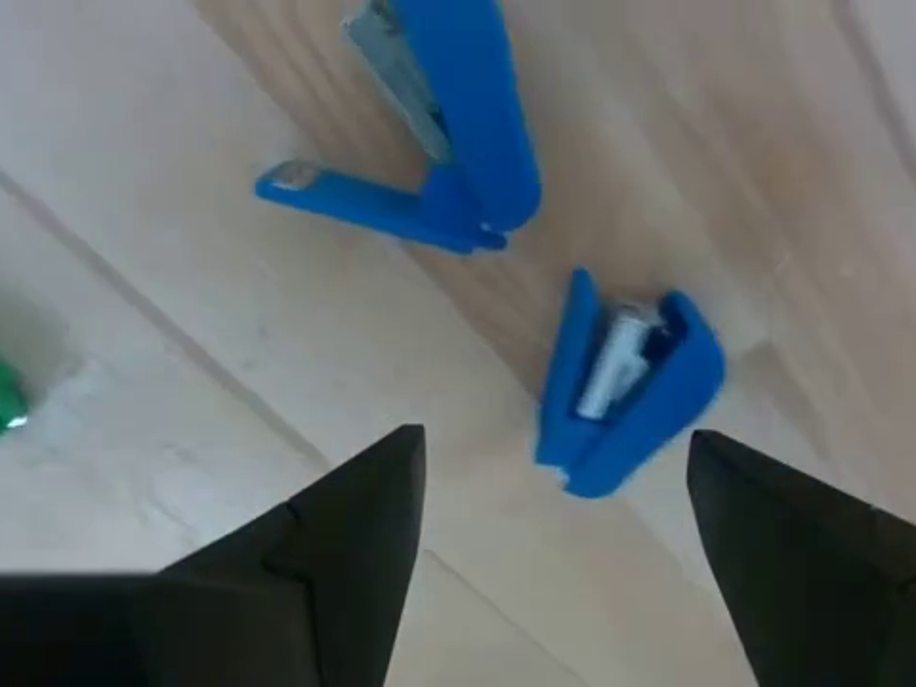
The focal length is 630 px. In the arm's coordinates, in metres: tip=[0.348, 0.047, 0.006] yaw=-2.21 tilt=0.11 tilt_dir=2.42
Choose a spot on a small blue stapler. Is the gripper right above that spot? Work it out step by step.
Small blue stapler: pixel (638, 363)
Spot straight below the gripper: (557, 416)
Offset right in the image: about 0.015 m
Offset up in the image: about 0.012 m
Image right, in the arm's axes = (cos(yaw), sin(yaw)) = (cos(-2.21), sin(-2.21)) = (-0.597, -0.803)
Image up, in the arm's axes = (-sin(yaw), cos(yaw)) = (0.803, -0.597)
Move = offset right * image right + offset up * image up = 0.015 * (-0.597, -0.803) + 0.012 * (0.803, -0.597) = (0.001, -0.019) m
New position = tip + move = (0.348, 0.047) + (0.001, -0.019) = (0.349, 0.028) m
Distance to move = sqrt(0.001^2 + (-0.019)^2) = 0.019 m
Lined up (within 0.02 m)? 0.019 < 0.02, so yes
